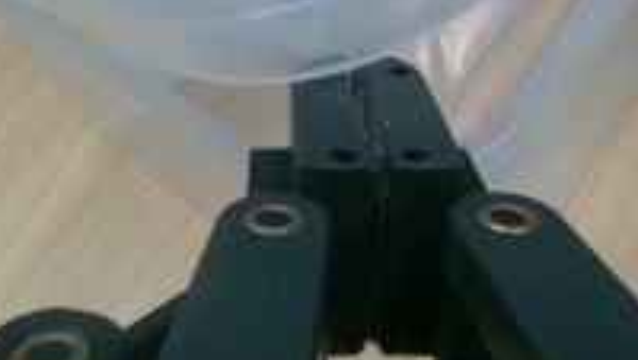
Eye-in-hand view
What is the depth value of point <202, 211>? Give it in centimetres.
23.8 centimetres

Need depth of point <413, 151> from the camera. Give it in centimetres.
9.1 centimetres

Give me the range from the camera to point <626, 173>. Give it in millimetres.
212 millimetres

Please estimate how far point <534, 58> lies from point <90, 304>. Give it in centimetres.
17.1 centimetres

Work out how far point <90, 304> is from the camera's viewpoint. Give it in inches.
9.0 inches

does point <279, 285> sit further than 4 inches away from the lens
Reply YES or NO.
NO

